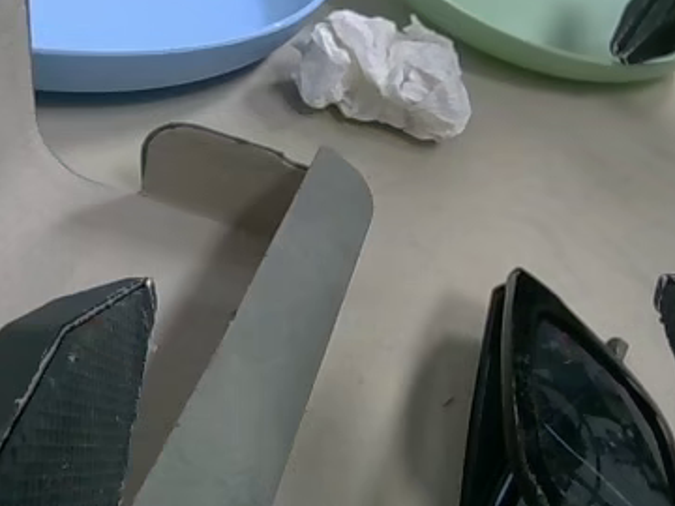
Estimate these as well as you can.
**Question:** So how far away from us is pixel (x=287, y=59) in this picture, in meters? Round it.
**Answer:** About 0.27 m

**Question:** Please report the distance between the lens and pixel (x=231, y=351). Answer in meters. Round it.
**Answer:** About 0.13 m

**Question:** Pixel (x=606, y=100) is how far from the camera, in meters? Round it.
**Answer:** About 0.29 m

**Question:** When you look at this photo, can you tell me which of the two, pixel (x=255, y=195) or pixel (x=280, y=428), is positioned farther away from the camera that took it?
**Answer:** Pixel (x=255, y=195)

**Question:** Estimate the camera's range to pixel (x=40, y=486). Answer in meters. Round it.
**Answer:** About 0.07 m

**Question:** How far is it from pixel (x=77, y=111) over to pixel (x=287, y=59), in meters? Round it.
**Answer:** About 0.08 m

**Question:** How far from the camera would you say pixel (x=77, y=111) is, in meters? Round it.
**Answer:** About 0.22 m

